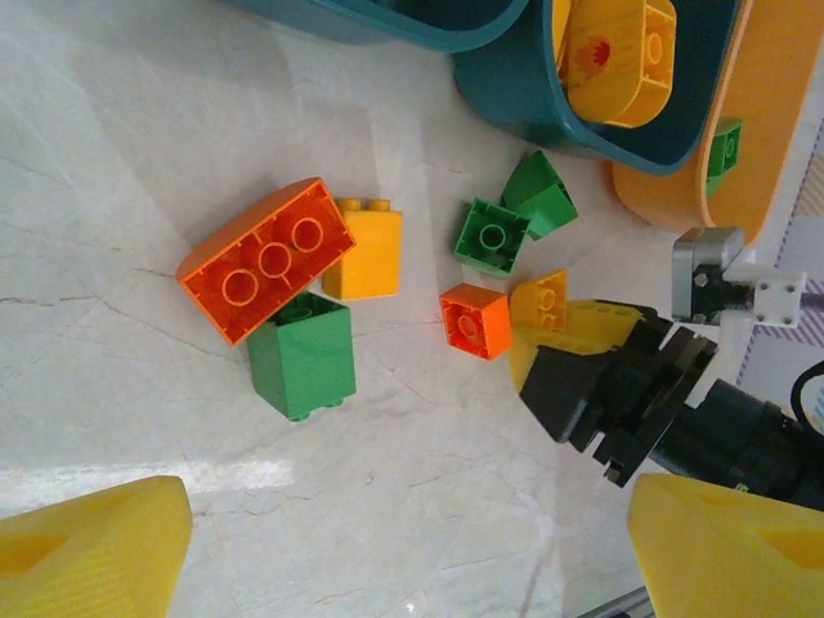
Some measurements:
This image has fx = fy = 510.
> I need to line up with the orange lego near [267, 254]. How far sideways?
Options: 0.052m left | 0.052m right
0.052m left
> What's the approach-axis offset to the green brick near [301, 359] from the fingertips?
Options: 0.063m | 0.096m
0.096m
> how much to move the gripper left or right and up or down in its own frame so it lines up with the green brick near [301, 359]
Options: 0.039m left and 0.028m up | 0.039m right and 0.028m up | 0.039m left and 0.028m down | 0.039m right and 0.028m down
0.039m left and 0.028m down
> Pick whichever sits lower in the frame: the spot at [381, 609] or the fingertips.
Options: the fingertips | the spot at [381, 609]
the spot at [381, 609]
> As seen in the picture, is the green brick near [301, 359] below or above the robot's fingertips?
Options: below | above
above
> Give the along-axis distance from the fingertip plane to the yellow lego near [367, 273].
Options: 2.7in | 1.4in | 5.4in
5.4in
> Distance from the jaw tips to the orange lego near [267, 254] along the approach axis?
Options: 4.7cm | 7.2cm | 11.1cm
11.1cm
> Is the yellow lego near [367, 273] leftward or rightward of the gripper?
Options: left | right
left
